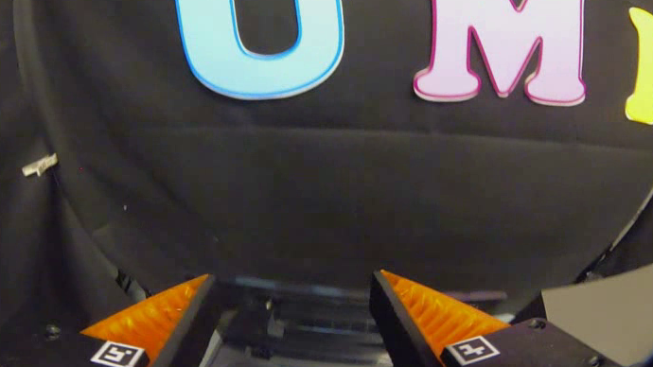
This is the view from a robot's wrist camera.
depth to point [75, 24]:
0.439 m
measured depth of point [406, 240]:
0.673 m
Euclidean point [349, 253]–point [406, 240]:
0.141 m
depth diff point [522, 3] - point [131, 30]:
-0.104 m
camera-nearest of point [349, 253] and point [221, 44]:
Point [221, 44]
